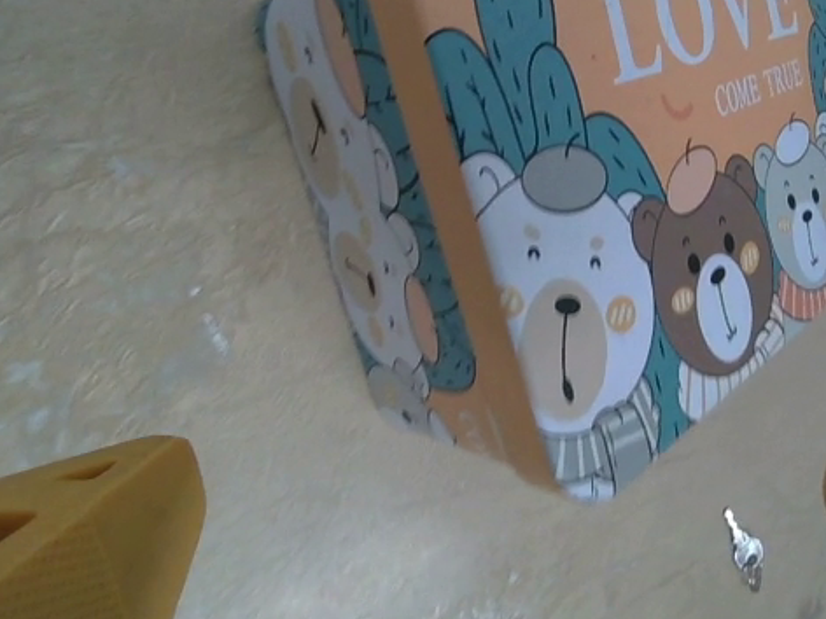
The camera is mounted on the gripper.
<question>Which side of the gripper, left or right, faces away from the tiny silvery key at [744, 549] in the camera image?</question>
<answer>left</answer>
<question>If only the right half of the picture were blacked out, would the box at [648, 93] be mostly blacked out too?</question>
<answer>yes</answer>
